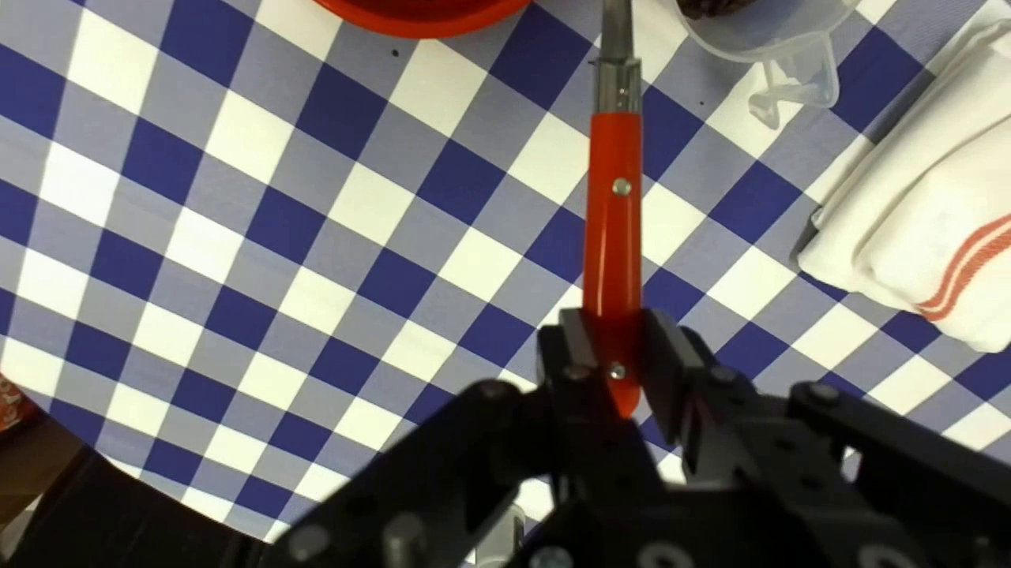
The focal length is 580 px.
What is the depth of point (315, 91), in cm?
33.2
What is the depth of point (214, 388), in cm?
44.7
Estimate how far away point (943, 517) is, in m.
0.099
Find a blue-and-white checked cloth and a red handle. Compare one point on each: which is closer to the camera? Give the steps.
Blue-and-white checked cloth: at (293, 180), depth ≈ 36.0 cm
Red handle: at (612, 261), depth ≈ 16.1 cm
Comparison: 16.1 < 36.0
Closer to the camera: red handle
